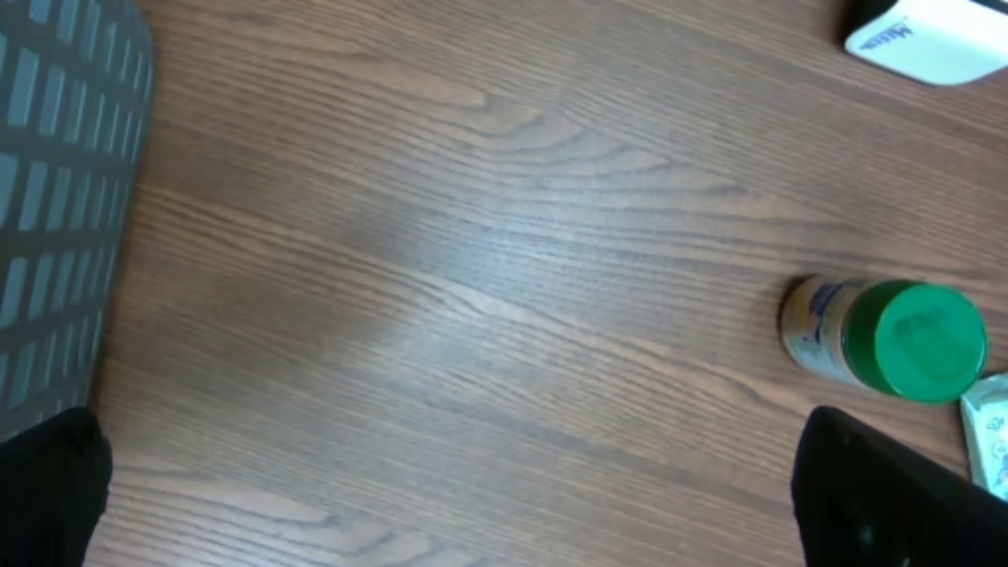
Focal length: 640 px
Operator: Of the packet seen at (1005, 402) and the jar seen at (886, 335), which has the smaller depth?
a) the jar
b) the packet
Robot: a
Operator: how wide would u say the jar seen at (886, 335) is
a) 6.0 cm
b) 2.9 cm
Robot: a
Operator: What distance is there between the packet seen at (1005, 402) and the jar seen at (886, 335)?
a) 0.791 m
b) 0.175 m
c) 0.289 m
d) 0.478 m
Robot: b
